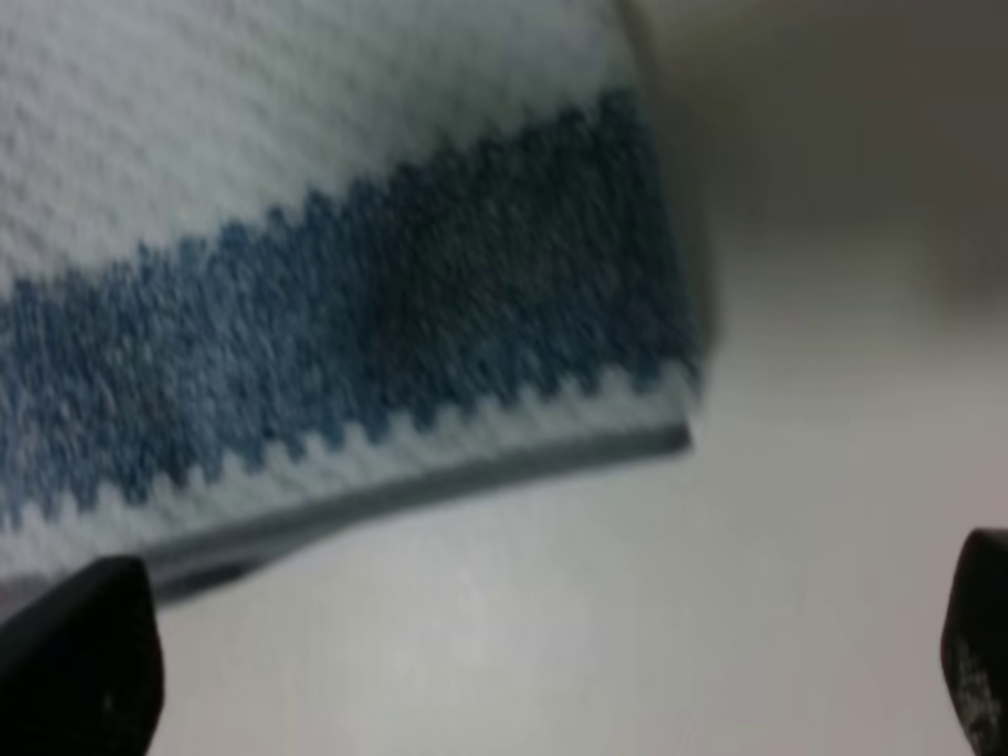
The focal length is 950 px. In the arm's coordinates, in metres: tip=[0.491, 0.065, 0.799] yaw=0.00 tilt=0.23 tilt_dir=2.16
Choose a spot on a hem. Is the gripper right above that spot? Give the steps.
Hem: pixel (441, 479)
Spot straight below the gripper: (568, 472)
Offset right in the picture ≈ -0.025 m
Offset up in the picture ≈ -0.002 m
Picture right, in the arm's axes = (cos(yaw), sin(yaw)) = (cos(0.00), sin(0.00)) = (1.000, 0.000)
Picture up, in the arm's axes = (-sin(yaw), cos(yaw)) = (0.000, 1.000)
Move = offset right · picture right + offset up · picture up = -0.025 · (1.000, 0.000) + (-0.002) · (0.000, 1.000) = (-0.025, -0.002) m
Target = tip + move = (0.491, 0.065) + (-0.025, -0.002) = (0.466, 0.063) m
Length of the move = √((-0.025)² + (-0.002)²) = 0.025 m
Lined up (within 0.02 m)? 0.025 ≥ 0.02, so no
